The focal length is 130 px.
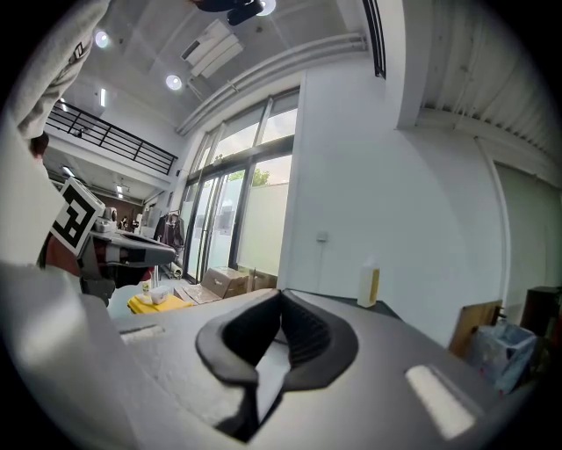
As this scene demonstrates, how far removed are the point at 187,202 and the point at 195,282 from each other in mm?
2119

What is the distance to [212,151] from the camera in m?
2.997

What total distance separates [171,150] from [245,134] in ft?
11.117

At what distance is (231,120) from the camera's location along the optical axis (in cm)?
312.7

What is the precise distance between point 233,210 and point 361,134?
2.066 meters

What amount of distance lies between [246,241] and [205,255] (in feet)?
3.433

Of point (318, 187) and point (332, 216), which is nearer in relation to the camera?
point (332, 216)

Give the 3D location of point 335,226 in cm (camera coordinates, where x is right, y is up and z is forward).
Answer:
(44.9, -0.4, 107.7)

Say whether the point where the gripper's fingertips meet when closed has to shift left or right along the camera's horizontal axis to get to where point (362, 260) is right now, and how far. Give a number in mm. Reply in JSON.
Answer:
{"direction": "right", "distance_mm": 624}

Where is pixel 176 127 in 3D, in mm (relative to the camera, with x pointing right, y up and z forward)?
(-4024, 3699, 3532)

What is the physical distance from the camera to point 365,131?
3.532 feet

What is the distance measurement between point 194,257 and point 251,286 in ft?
5.947

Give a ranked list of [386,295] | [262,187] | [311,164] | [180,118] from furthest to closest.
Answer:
[180,118] → [262,187] → [311,164] → [386,295]

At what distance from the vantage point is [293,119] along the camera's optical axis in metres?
1.982

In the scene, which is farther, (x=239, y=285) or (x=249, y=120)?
(x=249, y=120)

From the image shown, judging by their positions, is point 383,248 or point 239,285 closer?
point 383,248

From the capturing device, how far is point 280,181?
184.9 cm

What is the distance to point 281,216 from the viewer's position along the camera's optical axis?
1.700 metres

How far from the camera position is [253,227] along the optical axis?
189.3cm

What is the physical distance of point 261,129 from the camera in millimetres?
2242

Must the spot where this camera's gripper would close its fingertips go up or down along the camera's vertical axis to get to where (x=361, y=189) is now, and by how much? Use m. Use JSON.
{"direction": "up", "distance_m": 0.366}

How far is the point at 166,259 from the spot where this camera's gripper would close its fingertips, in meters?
0.168

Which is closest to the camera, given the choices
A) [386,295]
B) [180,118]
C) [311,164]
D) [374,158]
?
[386,295]

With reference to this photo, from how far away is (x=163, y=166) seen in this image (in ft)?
11.319

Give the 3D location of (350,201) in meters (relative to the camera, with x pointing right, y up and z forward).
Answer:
(0.580, 0.205, 1.052)

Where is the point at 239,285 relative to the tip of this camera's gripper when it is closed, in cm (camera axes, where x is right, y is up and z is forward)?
(-48.5, -62.1, 129.1)

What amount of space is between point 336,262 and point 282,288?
1.786 ft
